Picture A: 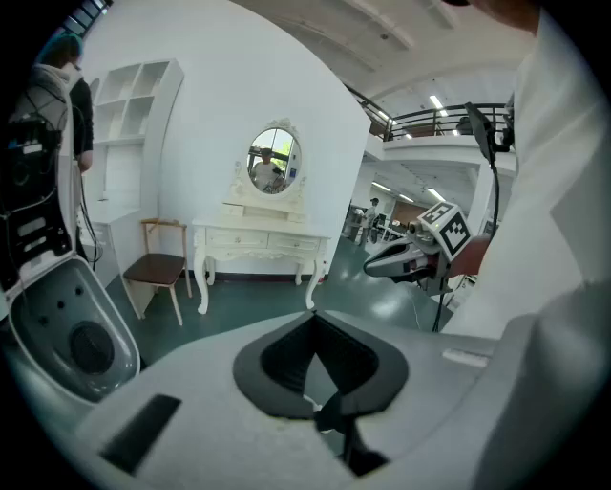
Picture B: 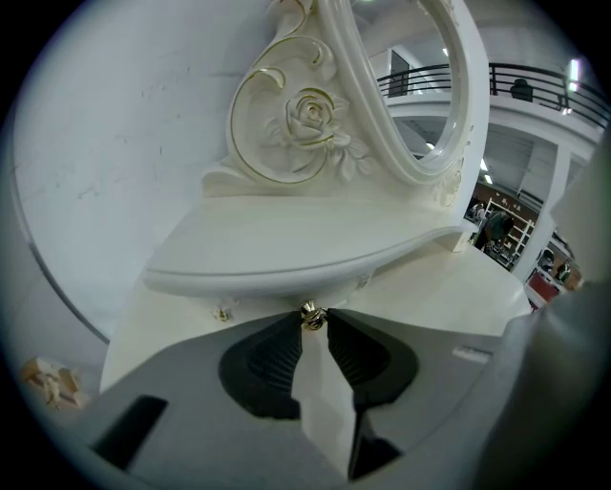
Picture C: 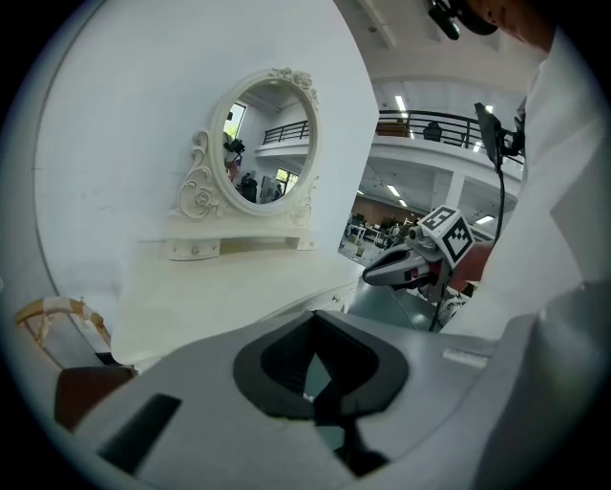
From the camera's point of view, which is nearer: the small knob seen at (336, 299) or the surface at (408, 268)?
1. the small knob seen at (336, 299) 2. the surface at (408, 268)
2. the surface at (408, 268)
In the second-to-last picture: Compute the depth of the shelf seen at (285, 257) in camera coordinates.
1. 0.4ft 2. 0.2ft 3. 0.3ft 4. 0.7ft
3. 0.3ft
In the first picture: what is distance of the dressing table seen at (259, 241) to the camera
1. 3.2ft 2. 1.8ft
1. 3.2ft
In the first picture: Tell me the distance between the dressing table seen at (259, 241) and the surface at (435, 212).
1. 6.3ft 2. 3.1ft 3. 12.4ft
2. 3.1ft
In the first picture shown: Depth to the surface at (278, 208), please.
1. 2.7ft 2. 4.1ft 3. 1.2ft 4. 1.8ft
2. 4.1ft
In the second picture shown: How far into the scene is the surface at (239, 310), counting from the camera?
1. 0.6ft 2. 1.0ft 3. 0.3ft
3. 0.3ft
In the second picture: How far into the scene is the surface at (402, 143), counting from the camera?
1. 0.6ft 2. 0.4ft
1. 0.6ft
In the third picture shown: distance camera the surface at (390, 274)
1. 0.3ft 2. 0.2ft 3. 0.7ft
3. 0.7ft
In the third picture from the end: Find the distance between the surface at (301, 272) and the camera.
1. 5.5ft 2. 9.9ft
1. 5.5ft
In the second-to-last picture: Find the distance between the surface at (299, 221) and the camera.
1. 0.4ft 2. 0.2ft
1. 0.4ft
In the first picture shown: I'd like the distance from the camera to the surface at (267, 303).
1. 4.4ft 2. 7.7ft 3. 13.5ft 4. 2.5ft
1. 4.4ft
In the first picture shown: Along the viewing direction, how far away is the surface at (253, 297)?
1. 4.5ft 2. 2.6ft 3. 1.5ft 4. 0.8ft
1. 4.5ft
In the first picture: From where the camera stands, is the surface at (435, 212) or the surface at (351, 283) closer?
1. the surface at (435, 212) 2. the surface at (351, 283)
1. the surface at (435, 212)
